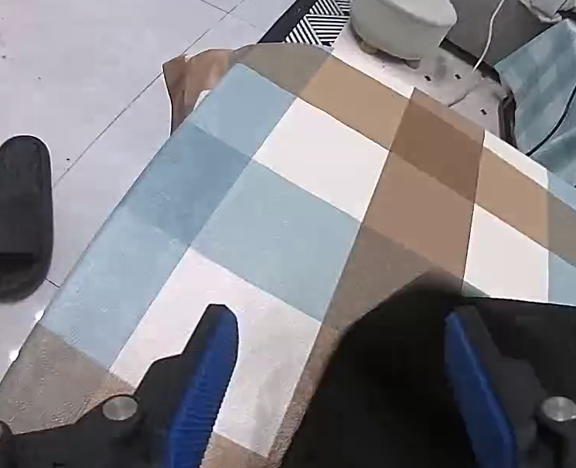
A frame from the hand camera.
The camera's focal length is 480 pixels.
does the camera sit more than 450 mm from pixel <299, 372>
True or false?
Answer: false
Can you tell how far pixel <42, 366> is from the camera? Answer in mm. Roughly is fine.
Answer: Estimated at 155 mm.
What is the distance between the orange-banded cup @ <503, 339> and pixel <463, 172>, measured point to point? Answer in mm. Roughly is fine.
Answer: I don't see the orange-banded cup anywhere in the frame.
